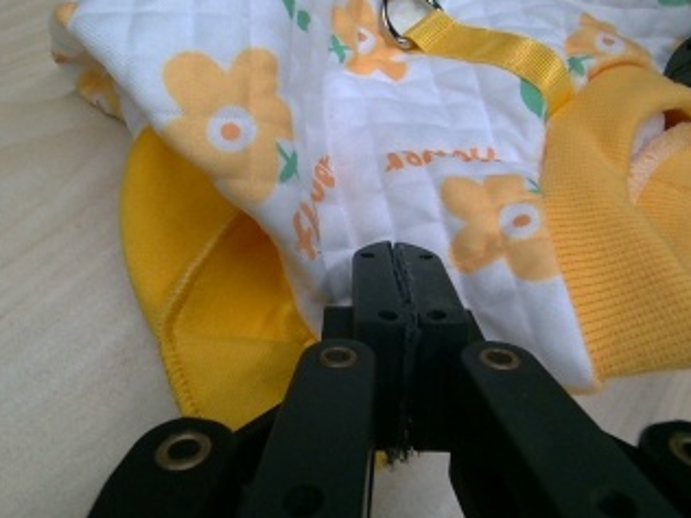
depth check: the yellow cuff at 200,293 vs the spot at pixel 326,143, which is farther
The spot at pixel 326,143.
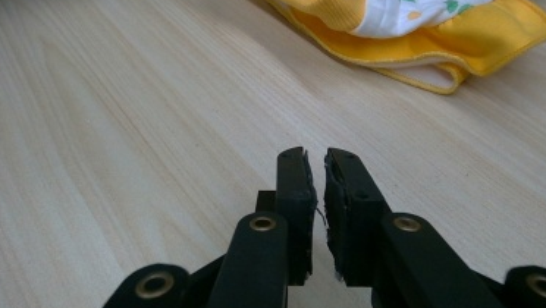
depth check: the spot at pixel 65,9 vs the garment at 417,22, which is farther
The spot at pixel 65,9.
